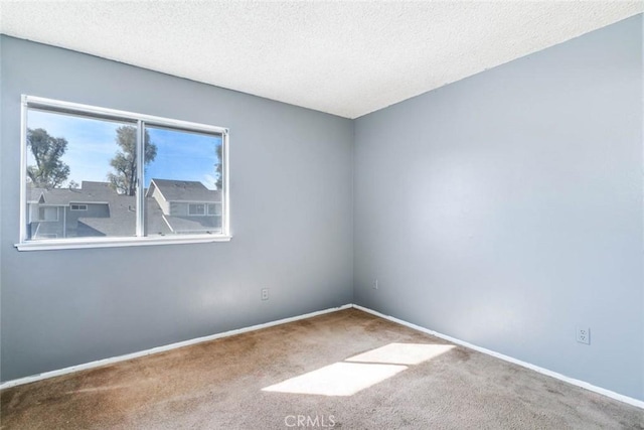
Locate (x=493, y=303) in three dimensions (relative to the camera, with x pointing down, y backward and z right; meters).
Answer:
(0.76, -2.62, 1.47)

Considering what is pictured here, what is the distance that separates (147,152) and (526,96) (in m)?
3.20

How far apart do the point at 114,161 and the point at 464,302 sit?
3302 mm

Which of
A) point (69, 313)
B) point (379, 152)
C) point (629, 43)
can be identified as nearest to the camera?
point (629, 43)

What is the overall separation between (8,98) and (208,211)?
5.26 feet

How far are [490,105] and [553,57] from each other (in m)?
0.51

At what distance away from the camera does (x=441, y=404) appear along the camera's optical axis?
1.92 meters

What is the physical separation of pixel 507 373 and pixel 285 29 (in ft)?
9.67

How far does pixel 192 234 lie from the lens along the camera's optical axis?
2920mm

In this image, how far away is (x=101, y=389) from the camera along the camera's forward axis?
6.84ft

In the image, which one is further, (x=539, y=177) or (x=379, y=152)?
(x=379, y=152)

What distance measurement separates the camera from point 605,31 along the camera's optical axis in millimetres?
2043

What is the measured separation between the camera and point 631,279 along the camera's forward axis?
194 cm

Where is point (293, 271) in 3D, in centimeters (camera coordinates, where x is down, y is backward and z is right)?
(64, -350, -33)

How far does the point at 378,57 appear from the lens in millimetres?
2463

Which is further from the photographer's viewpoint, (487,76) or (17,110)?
(487,76)

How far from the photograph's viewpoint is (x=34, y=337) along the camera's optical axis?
221cm

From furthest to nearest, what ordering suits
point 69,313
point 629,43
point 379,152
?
point 379,152 → point 69,313 → point 629,43

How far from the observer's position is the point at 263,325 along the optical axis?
3.24 meters

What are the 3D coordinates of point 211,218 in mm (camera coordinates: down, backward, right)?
(30, -3045, -1097)

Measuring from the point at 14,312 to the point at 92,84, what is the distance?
1773mm

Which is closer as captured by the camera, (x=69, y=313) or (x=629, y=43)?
(x=629, y=43)

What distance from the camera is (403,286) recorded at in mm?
3365
